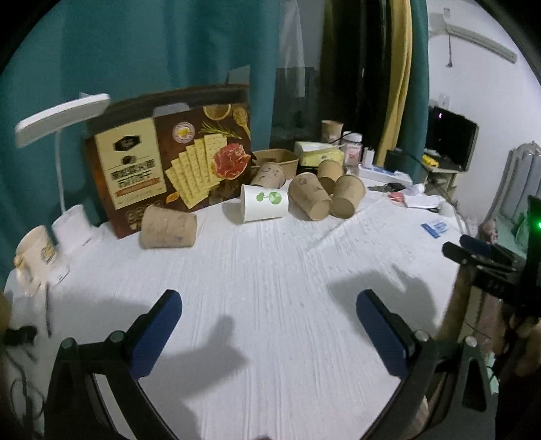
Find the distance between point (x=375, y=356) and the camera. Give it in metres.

It's 0.192 m away.

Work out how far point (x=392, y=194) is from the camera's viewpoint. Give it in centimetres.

Roughly 49.0 cm from the viewpoint.

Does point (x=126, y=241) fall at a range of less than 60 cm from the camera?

Yes

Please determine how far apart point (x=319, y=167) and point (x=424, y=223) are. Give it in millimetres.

I'd say 305 mm.

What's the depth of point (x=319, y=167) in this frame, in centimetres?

That's 49.7 cm.

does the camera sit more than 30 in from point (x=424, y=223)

No

